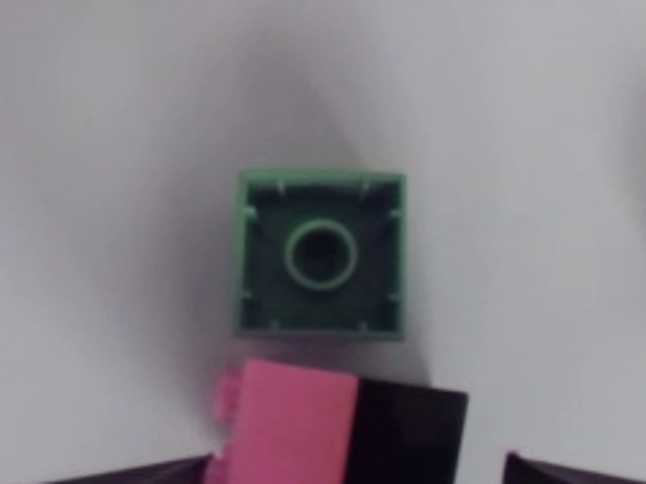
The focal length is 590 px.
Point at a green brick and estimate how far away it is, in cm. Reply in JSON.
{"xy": [320, 217], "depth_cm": 11.2}
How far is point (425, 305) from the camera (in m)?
0.129
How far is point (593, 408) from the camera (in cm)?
13.1
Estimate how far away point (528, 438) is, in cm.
12.9
